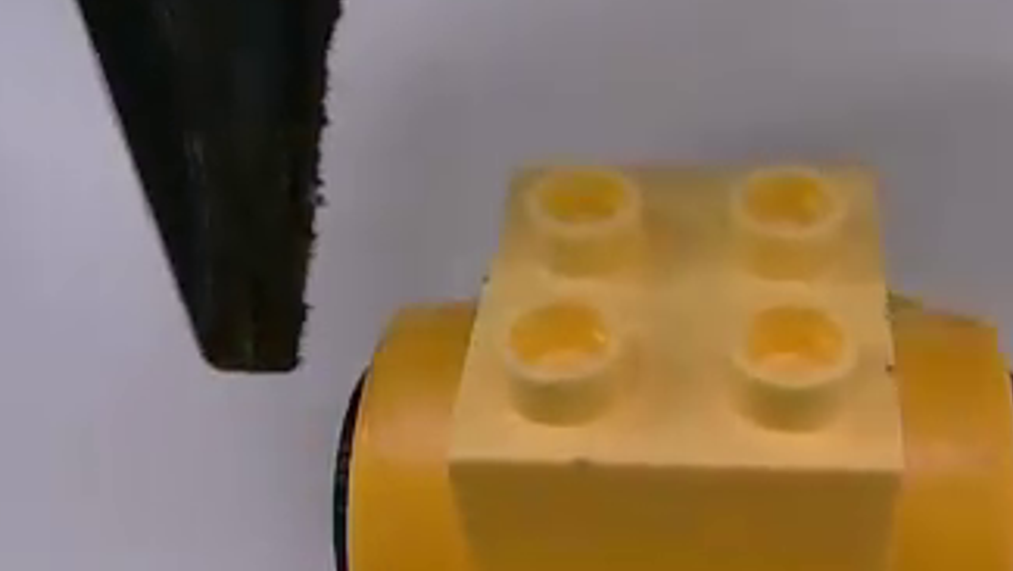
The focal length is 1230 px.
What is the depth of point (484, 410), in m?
0.088
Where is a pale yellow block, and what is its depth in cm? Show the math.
Location: (684, 491)
Edges: (458, 387), (894, 400)
Apparent size = √((894 - 458)² + (400 - 387)²) = 436 px
Real size ≈ 3.1 cm
Distance from the camera = focal length × real size / apparent size = 1230 × 3.1 / 436 = 8.7 cm
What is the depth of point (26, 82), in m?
0.198
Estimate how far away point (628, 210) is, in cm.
9.8
